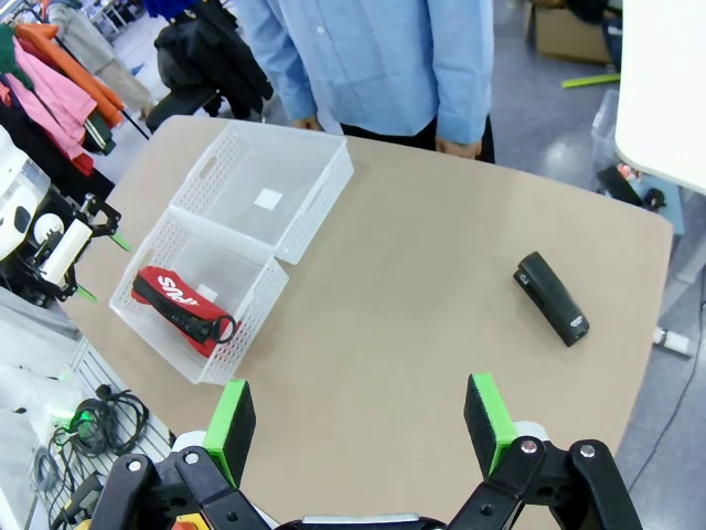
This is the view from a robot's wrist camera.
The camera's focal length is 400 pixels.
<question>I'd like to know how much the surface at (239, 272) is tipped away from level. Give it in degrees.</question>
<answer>1 deg</answer>
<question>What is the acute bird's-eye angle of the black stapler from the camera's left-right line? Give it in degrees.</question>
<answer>63 deg</answer>
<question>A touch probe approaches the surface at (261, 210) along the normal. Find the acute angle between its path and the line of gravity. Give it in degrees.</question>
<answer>1 deg</answer>
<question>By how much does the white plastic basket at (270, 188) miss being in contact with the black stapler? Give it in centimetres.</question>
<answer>30 cm</answer>
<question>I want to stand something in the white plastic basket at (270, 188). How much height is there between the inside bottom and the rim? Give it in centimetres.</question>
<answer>7 cm</answer>
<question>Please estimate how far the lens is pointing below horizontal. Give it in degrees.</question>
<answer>57 deg</answer>
